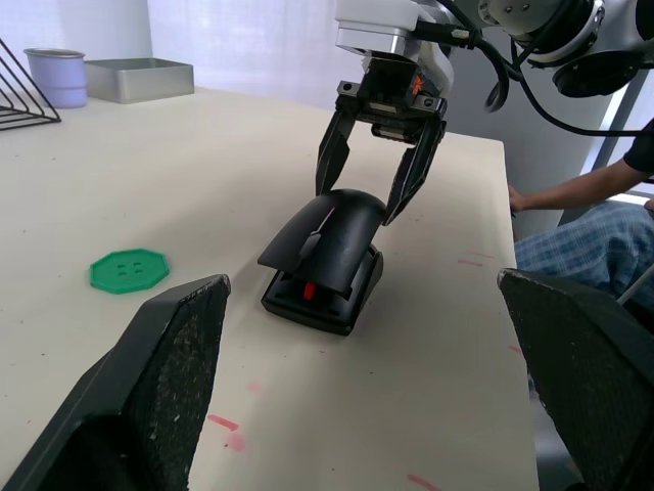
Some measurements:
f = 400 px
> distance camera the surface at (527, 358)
0.092 metres.
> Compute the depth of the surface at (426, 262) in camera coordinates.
I'd say 0.322 metres.
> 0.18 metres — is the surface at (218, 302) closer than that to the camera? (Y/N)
Y
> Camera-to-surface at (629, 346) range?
It's about 0.063 metres away.
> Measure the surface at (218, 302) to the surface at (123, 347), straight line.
Roughly 0.032 metres.
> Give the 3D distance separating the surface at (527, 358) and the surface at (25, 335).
About 0.234 metres.
